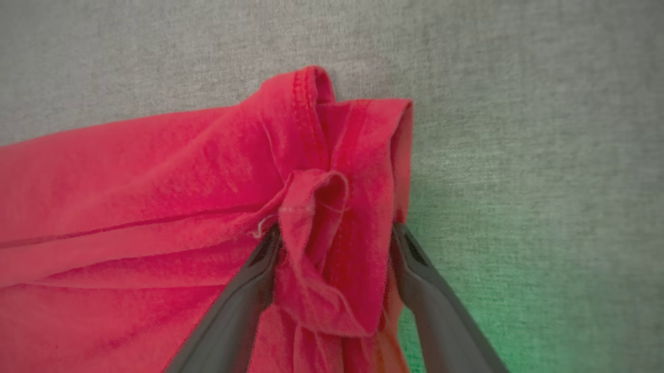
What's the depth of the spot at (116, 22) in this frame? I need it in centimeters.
That's 12.4cm.
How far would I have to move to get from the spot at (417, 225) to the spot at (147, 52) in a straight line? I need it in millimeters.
roughly 142mm
